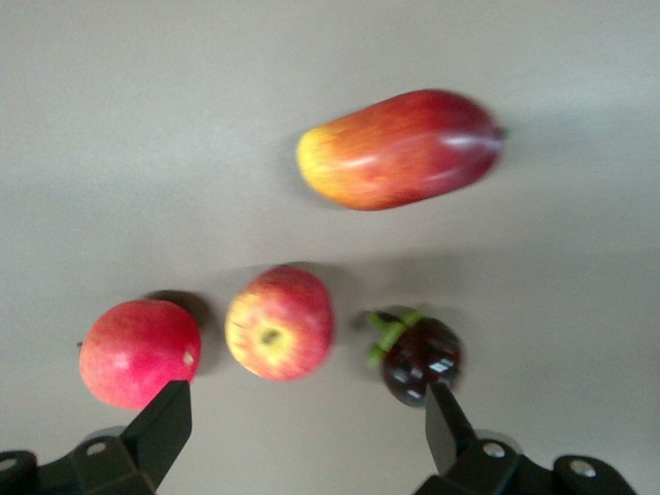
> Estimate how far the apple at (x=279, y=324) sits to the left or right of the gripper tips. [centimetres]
Left 2.2 centimetres.
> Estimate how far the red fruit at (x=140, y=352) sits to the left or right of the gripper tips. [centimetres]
Left 11.4 centimetres.
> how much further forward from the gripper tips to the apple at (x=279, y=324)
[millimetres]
About 82 millimetres.
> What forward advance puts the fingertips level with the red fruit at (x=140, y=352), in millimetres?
About 90 millimetres.
